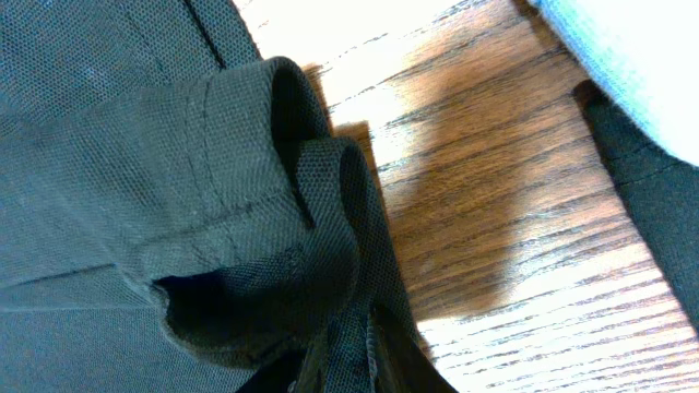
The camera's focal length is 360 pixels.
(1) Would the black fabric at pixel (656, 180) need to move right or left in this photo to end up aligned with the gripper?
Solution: left
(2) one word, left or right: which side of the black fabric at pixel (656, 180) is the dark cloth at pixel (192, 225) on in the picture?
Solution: left
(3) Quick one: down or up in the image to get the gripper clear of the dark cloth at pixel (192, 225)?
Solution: down
